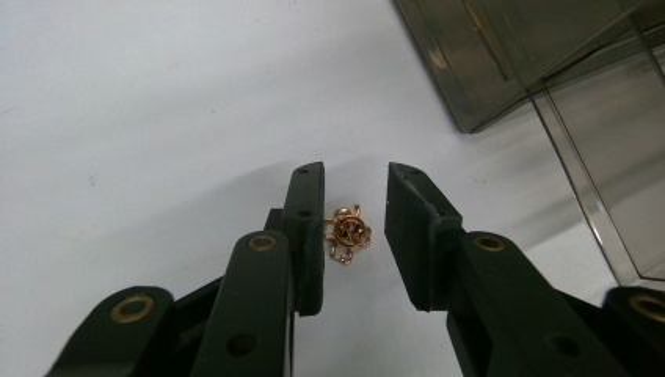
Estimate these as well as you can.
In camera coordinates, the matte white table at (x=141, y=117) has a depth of 12.3 cm.
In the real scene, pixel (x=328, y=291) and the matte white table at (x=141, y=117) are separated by 9.2 cm, point to point.
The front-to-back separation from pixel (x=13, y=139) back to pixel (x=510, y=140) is 2.7 cm.
